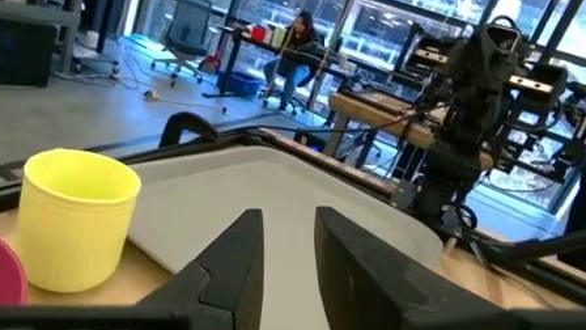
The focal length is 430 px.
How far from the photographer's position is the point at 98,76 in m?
4.154

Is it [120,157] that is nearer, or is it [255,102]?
[120,157]

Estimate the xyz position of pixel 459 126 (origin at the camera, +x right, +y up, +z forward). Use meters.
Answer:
(0.261, 0.062, 0.692)

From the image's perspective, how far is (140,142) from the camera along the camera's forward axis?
303.1cm

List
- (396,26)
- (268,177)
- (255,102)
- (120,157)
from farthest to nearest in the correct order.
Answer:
(255,102), (396,26), (268,177), (120,157)

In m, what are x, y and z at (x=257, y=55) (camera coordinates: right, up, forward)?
(-0.441, 1.320, 5.069)

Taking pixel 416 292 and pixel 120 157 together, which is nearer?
pixel 416 292

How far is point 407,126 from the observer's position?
204.3 centimetres

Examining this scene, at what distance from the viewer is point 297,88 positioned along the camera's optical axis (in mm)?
4896

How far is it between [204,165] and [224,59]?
4840 mm

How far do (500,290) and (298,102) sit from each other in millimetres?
4382

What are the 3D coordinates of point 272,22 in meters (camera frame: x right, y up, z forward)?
(-0.250, 1.703, 5.032)

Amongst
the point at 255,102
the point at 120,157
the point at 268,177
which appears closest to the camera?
the point at 120,157

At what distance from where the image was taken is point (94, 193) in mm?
355

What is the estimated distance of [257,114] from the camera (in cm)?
490.4

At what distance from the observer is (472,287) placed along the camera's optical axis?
2.007ft

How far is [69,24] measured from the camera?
11.879 feet

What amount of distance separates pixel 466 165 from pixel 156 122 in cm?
321.5

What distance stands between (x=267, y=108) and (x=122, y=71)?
175.4 centimetres

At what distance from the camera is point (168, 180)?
0.571 meters

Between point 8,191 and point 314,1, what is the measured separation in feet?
16.195

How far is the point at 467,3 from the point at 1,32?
13.799 ft

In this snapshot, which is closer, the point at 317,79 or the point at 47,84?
the point at 47,84
